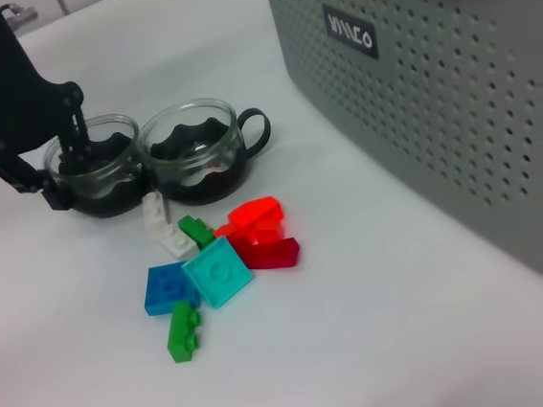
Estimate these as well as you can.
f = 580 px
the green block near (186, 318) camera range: 34.1cm.
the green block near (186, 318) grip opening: 1.6cm.
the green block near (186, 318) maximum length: 3.5cm.
